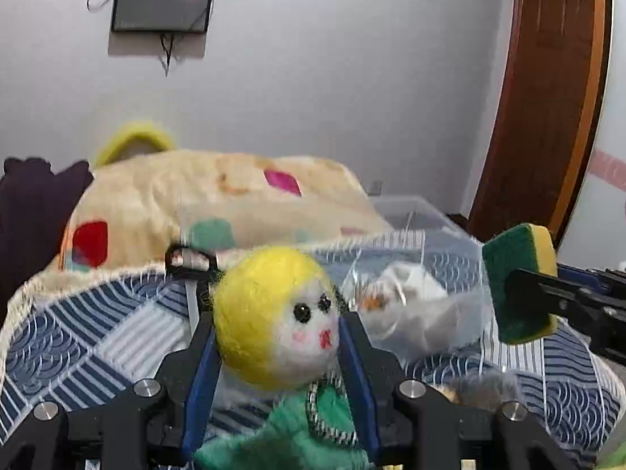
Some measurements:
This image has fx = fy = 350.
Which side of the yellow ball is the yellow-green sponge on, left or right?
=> right
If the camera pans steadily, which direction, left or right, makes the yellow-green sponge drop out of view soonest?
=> left
